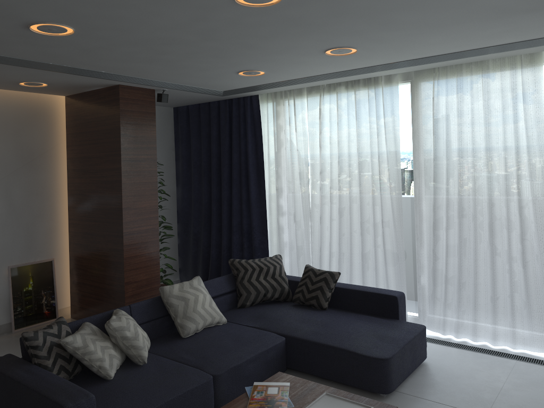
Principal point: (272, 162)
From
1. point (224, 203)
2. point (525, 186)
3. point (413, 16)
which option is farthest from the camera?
point (224, 203)

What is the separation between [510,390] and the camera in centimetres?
339

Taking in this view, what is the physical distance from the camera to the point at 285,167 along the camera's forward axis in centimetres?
568

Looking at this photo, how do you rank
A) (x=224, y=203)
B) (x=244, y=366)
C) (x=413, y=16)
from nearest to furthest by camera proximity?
1. (x=413, y=16)
2. (x=244, y=366)
3. (x=224, y=203)

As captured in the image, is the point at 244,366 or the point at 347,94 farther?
the point at 347,94

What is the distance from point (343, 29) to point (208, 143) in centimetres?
355

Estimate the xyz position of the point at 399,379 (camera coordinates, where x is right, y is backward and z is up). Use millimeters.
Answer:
(929, -3426, -1588)

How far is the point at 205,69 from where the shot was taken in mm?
4187

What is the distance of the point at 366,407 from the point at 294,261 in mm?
3055

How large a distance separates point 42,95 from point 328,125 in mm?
3254

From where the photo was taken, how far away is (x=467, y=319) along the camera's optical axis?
14.3 feet

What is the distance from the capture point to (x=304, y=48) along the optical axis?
3.56 m

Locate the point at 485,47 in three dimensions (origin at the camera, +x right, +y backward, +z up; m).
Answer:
(1.68, -3.68, 0.90)

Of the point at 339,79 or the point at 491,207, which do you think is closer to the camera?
the point at 491,207

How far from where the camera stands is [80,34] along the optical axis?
119 inches

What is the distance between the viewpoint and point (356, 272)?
5.08 meters

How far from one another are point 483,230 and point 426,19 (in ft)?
7.34

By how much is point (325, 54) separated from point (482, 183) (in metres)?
1.89

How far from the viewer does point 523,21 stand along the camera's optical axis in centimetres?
303

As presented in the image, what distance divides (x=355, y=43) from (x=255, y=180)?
109 inches

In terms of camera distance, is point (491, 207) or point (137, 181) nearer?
point (491, 207)

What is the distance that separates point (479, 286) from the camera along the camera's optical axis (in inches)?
168

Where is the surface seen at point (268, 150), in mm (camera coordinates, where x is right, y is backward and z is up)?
(-49, -5764, 141)
